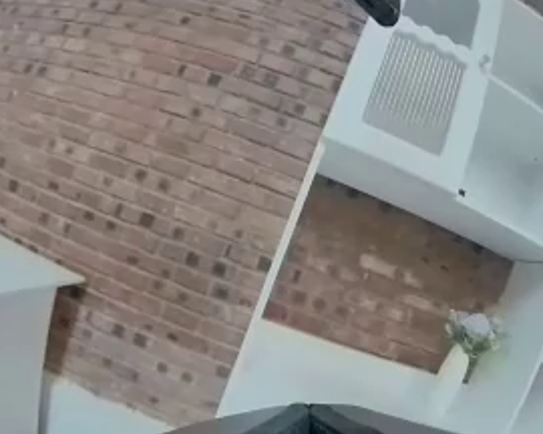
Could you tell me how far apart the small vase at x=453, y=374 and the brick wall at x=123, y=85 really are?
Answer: 130.6 cm
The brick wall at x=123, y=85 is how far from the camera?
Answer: 91.1 cm
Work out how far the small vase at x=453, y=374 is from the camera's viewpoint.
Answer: 66.3 cm
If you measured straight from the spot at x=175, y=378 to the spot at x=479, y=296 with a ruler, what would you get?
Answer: 101.1 cm
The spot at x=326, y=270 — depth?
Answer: 85.2 cm
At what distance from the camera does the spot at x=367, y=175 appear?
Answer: 67.2 cm
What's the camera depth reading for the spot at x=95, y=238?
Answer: 87.5 cm
